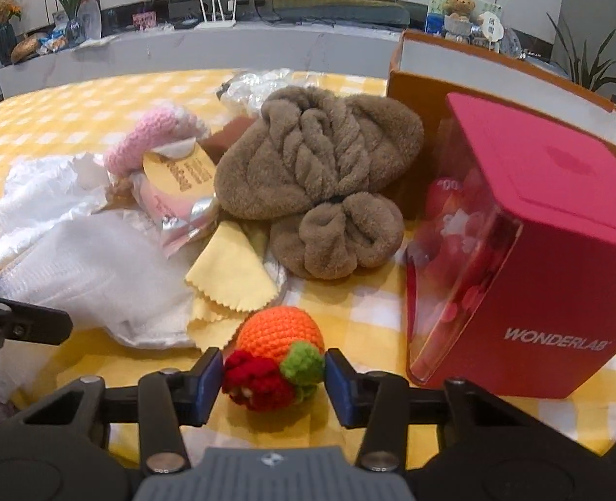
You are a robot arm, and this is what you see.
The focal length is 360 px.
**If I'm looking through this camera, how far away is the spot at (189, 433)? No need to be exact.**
16 cm.

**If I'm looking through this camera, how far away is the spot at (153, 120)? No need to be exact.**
24 cm.

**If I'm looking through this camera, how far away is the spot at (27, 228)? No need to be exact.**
22 cm.

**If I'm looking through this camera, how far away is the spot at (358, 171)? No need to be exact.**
20 cm.

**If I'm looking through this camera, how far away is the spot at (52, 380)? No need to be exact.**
16 cm.

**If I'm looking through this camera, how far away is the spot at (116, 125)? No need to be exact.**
41 cm.

